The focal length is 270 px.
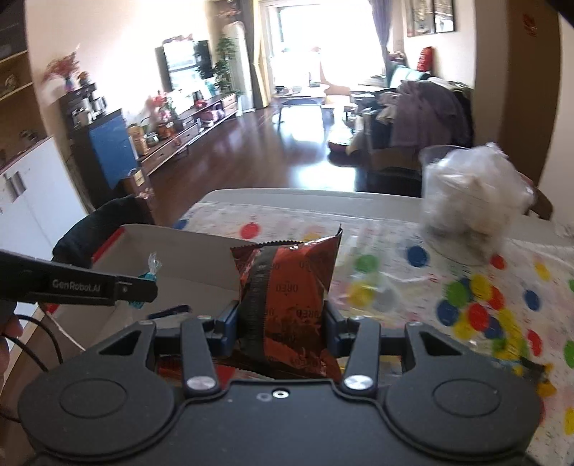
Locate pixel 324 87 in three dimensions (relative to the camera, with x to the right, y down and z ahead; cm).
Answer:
(59.4, -219.6, 322.6)

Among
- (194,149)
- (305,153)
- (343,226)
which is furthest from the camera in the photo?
(194,149)

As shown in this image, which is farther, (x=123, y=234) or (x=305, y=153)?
(x=305, y=153)

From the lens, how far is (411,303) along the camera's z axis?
0.353 metres

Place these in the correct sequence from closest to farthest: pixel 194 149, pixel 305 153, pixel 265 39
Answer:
1. pixel 305 153
2. pixel 194 149
3. pixel 265 39

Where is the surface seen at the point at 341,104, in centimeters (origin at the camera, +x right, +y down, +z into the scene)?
(89.2, -208.9, 352.6)

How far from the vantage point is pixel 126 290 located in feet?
0.501

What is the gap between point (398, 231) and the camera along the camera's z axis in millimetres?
473

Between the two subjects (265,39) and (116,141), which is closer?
(116,141)

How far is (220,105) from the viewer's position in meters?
3.418

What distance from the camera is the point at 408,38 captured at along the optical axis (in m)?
2.660

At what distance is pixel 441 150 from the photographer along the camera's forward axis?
1.377ft

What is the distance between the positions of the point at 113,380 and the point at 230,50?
15.129ft

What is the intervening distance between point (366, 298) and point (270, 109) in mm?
4608

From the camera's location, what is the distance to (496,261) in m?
0.381

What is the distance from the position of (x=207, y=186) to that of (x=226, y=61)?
2646 mm

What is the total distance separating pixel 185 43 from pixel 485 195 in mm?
3887

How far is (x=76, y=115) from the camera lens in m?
1.479

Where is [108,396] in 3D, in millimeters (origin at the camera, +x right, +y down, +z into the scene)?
(-39, 34, 44)

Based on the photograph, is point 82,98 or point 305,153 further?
point 305,153

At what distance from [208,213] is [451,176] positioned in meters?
0.492

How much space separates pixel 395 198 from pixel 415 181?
1.448 m

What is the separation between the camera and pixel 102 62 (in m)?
1.639
